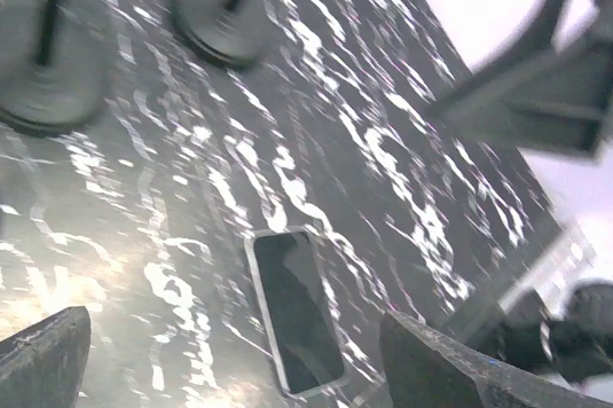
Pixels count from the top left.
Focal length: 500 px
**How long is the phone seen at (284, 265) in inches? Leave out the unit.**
5.9

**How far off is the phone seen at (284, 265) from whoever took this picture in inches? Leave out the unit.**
18.6

